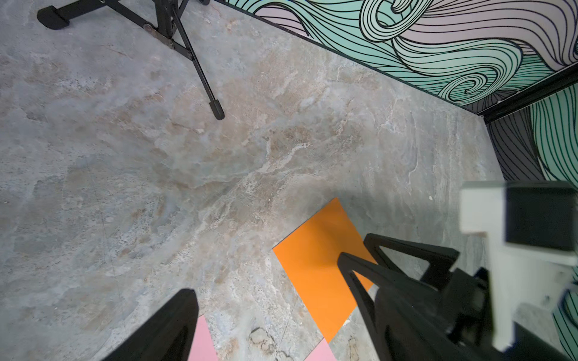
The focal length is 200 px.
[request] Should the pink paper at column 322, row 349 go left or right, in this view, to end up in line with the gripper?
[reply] Left
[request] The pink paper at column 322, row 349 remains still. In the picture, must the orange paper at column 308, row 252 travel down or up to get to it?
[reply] Down
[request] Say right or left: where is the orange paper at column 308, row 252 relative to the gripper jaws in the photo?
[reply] Right
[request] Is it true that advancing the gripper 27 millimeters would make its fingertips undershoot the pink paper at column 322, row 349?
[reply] Yes
